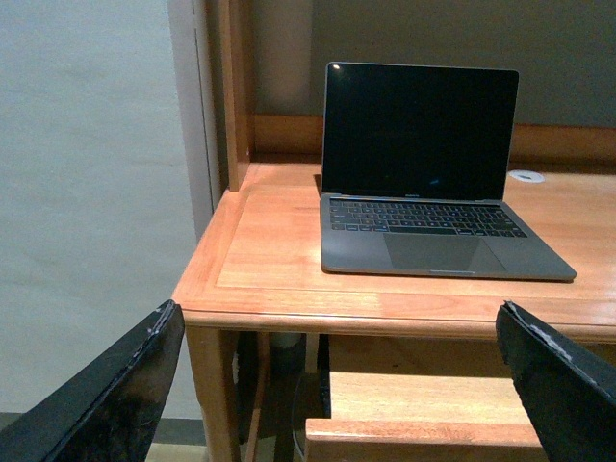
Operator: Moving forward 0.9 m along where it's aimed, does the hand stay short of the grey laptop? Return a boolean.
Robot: False
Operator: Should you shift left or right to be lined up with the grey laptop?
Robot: Right.
